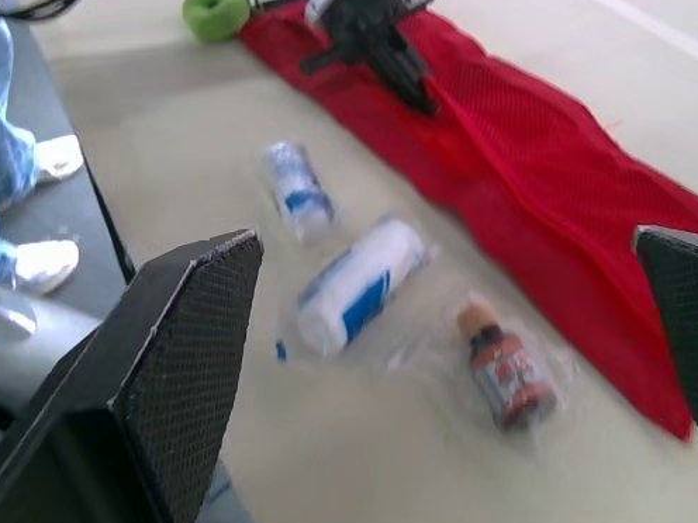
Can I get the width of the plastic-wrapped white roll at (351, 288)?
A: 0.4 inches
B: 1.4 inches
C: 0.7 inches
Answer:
B
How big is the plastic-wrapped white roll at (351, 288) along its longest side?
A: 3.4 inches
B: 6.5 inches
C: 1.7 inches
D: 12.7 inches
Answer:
A
